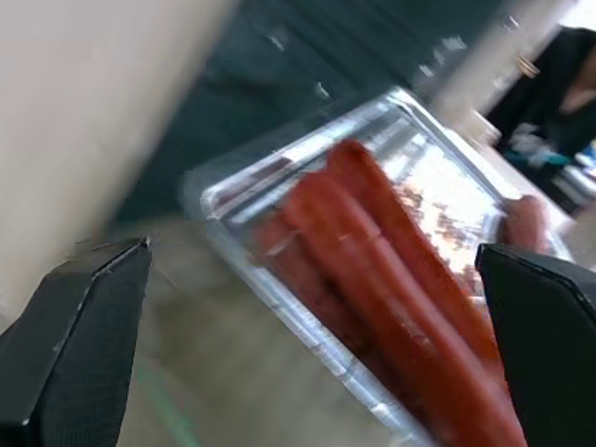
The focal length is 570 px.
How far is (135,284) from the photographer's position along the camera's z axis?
93mm

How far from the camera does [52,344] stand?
0.064 meters

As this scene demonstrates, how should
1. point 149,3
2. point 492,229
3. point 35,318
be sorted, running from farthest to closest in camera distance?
point 492,229 → point 149,3 → point 35,318

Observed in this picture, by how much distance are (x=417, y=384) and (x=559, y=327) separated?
0.290 feet

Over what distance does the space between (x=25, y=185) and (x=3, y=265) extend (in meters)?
0.031

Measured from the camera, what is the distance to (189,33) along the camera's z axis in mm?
111

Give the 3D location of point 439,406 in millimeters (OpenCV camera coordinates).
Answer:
(39, 50, 156)

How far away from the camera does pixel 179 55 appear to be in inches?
4.48

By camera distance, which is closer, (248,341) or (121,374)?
(121,374)

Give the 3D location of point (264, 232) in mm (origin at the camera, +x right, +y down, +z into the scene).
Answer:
(-11, 3, 180)

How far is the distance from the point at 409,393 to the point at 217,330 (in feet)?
0.269

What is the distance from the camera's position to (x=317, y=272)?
0.580ft

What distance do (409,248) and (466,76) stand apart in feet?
0.787

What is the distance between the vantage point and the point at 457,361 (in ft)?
0.523

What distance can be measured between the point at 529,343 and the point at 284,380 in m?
0.143

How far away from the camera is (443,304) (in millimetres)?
176

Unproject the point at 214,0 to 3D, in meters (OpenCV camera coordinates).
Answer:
(-0.016, -0.043, 0.108)

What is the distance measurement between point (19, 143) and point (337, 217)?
0.308 feet

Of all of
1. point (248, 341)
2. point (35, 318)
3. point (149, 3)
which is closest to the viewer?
point (35, 318)

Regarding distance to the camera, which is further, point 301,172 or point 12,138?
point 301,172

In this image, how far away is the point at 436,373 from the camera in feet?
0.523

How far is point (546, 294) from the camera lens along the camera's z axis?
0.081m

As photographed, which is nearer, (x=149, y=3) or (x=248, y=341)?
(x=149, y=3)
